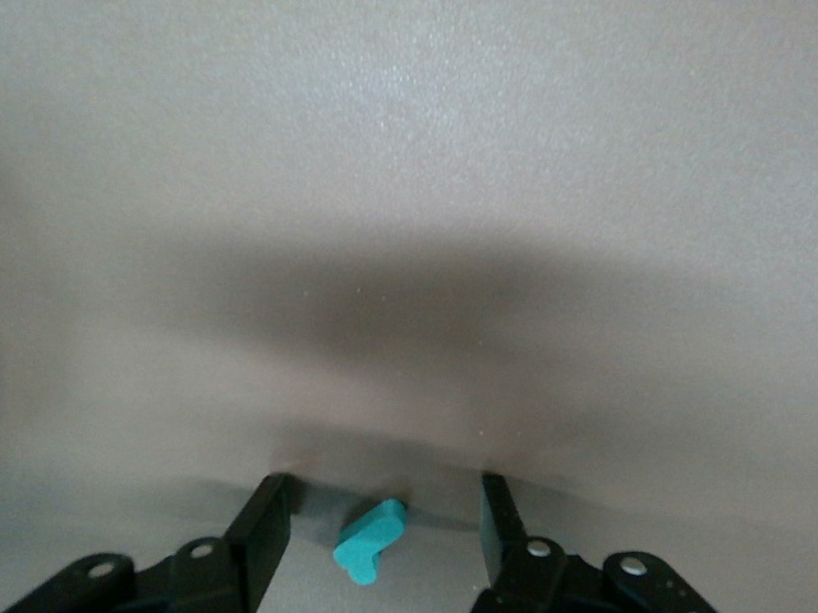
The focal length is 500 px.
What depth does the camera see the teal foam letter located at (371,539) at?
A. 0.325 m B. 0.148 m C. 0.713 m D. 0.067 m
B
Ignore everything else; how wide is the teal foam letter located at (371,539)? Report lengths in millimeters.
14 mm.
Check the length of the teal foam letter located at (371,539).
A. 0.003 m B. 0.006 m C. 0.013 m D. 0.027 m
D
